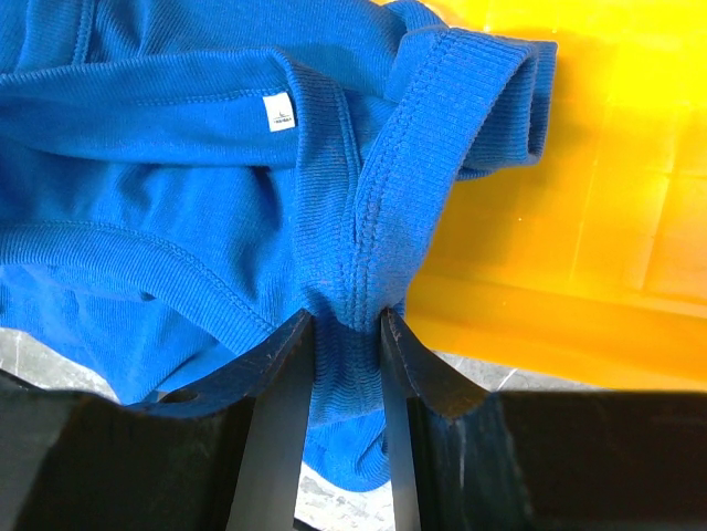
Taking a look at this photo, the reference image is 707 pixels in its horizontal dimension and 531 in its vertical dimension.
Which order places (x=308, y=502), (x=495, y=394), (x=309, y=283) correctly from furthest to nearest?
(x=308, y=502) > (x=309, y=283) > (x=495, y=394)

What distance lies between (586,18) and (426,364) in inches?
6.44

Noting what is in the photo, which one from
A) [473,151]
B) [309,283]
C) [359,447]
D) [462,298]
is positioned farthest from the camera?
[359,447]

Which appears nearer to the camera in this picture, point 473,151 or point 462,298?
point 473,151

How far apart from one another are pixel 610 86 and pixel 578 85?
1.2cm

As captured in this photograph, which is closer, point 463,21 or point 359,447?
point 463,21

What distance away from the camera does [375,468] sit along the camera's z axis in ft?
0.705

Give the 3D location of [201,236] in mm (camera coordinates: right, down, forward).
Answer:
(-66, -11, 177)

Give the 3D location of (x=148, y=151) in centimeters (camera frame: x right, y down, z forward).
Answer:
(-9.2, -4.8, 18.7)

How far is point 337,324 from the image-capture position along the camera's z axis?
14.0cm

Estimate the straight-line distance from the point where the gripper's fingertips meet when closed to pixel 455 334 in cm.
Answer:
3.9

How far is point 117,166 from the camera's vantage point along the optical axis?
19.6 cm

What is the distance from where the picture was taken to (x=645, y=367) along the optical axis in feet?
0.447

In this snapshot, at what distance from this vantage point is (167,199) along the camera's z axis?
19.1 centimetres

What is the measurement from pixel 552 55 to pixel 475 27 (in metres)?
0.044

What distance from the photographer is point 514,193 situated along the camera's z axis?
195 mm

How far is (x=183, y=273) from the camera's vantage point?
0.173 meters

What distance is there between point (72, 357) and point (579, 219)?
1.100ft

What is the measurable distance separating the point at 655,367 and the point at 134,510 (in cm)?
15.0

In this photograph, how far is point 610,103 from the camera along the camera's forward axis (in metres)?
0.177

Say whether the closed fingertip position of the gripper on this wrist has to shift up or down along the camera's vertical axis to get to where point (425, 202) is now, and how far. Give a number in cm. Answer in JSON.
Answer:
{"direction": "up", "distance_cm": 3.8}

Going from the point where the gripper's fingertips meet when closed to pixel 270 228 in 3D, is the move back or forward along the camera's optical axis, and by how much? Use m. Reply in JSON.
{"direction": "forward", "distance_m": 0.031}

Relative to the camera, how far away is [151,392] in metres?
0.256

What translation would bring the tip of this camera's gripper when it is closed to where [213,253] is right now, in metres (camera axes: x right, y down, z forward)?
(-0.054, -0.022, 0.023)

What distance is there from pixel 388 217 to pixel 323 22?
0.347 feet

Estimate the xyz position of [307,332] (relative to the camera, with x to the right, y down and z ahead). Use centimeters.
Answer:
(-1.6, 2.0, 12.4)

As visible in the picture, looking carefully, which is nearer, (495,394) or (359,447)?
(495,394)
